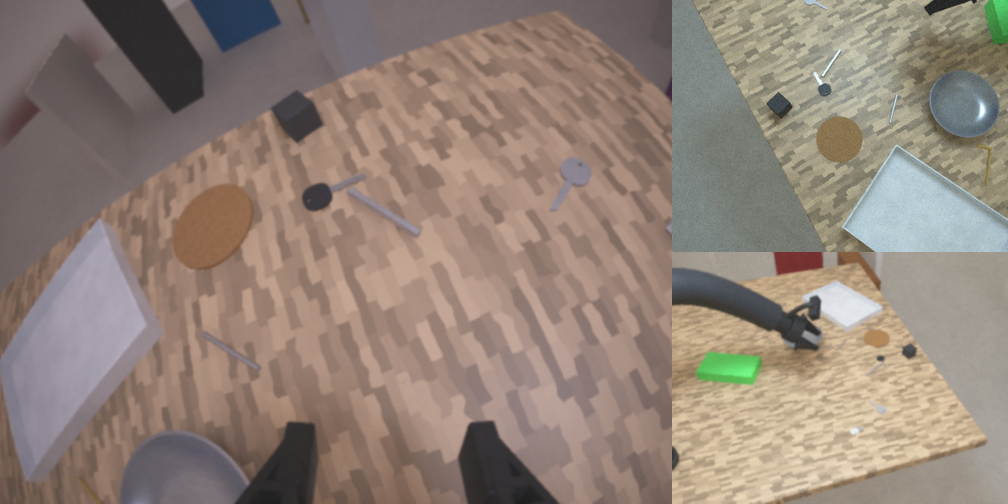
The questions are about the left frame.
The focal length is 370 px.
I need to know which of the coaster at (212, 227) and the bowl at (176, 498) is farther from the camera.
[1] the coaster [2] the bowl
[1]
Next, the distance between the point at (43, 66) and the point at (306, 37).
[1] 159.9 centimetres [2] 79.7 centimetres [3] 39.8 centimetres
[1]
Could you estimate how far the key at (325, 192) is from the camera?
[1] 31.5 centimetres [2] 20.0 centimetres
[1]
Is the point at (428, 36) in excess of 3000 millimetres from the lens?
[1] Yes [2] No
[2]
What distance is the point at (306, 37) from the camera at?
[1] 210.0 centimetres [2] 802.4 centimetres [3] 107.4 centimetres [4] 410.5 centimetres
[1]
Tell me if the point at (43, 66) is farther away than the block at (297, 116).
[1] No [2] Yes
[2]
